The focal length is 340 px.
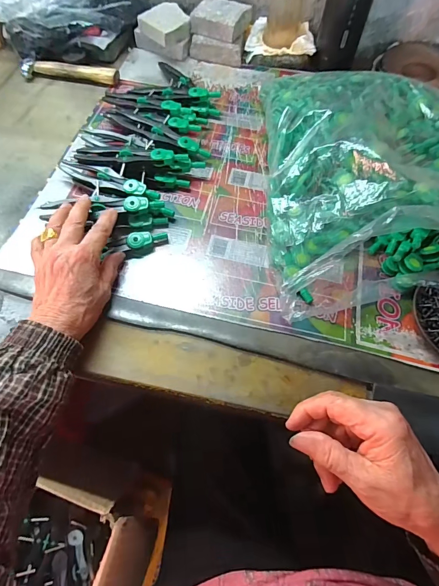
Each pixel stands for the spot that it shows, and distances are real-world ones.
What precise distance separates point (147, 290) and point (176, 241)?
7.1 cm

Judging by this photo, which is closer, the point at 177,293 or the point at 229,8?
the point at 177,293

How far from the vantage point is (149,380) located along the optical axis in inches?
12.60

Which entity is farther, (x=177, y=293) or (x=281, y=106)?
(x=281, y=106)

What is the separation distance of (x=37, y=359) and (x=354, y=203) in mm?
324

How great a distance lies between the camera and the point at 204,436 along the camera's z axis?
1.588 feet

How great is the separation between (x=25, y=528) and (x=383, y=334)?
1.631 ft

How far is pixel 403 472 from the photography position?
230mm

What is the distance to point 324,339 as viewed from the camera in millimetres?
342

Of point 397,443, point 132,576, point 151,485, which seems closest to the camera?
point 397,443

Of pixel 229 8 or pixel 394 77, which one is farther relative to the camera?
pixel 229 8

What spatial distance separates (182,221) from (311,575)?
39.7cm

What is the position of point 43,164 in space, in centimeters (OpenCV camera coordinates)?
(-23.6, -17.2, 45.5)

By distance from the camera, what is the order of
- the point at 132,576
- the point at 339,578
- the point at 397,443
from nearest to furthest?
the point at 397,443 → the point at 339,578 → the point at 132,576

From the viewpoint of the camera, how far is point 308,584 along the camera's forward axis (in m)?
0.329

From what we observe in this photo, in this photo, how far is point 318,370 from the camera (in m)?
0.325

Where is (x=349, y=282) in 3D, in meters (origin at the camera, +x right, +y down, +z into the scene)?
(0.142, -0.012, 0.380)

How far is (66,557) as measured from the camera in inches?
16.20

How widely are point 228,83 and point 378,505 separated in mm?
591

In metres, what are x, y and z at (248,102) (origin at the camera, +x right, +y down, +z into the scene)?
(0.045, -0.295, 0.533)

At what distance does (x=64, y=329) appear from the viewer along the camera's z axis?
0.295 metres

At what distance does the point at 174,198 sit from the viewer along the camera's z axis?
1.411ft

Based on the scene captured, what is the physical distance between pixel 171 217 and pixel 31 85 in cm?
36.1
